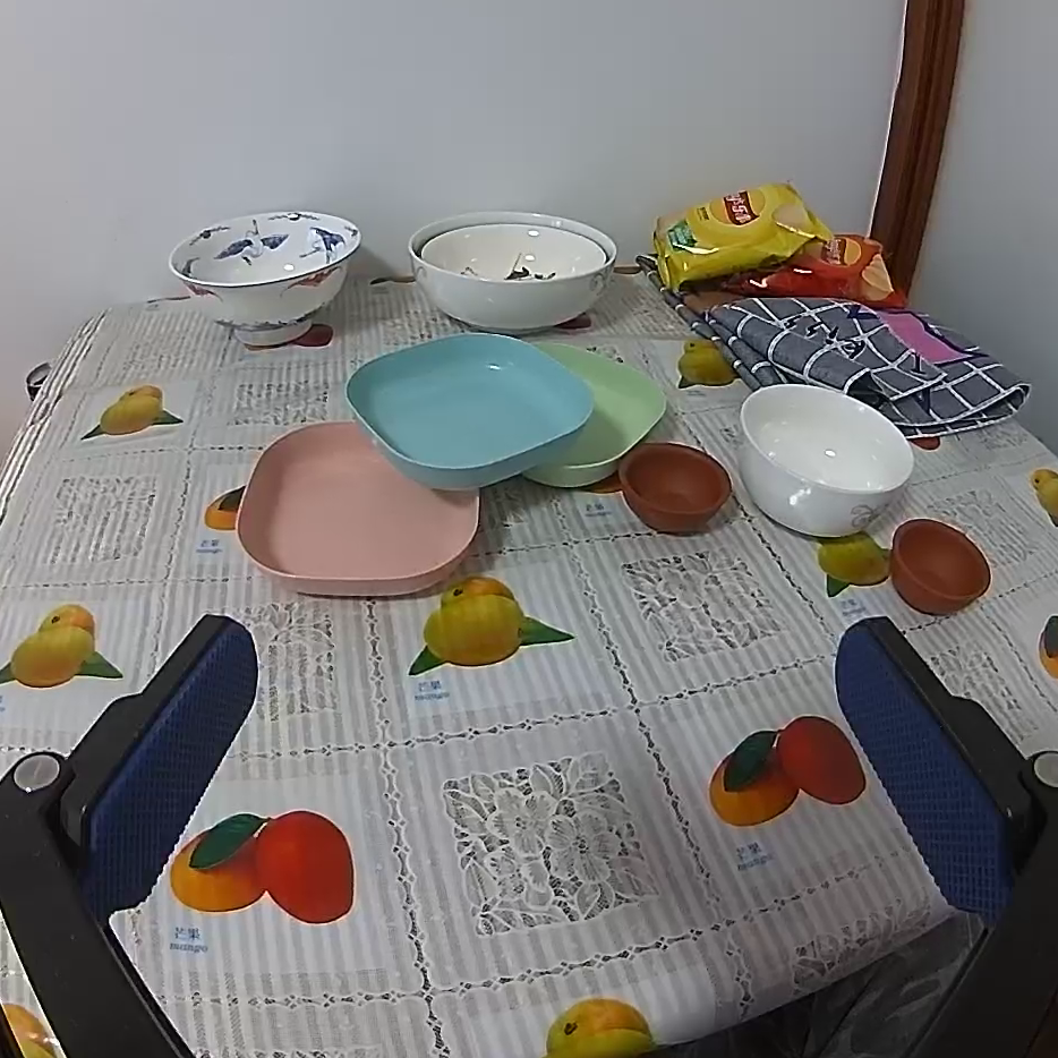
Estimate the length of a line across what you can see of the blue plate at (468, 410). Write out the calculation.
Real size ≈ 13.8 cm
Edges: (375, 439), (573, 373)
Apparent size = sqrt((573 - 375)^2 + (439 - 373)^2) = 209 px
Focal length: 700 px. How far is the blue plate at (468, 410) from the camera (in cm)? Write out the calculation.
Distance from the camera = focal length * real size / apparent size = 700 * 13.8 / 209 = 46.2 cm
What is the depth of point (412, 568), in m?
0.390
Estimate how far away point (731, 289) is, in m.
0.726
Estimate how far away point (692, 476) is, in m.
0.455
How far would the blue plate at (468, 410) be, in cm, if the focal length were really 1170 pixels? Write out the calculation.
Distance from the camera = focal length * real size / apparent size = 1170 * 13.8 / 209 = 77.3 cm
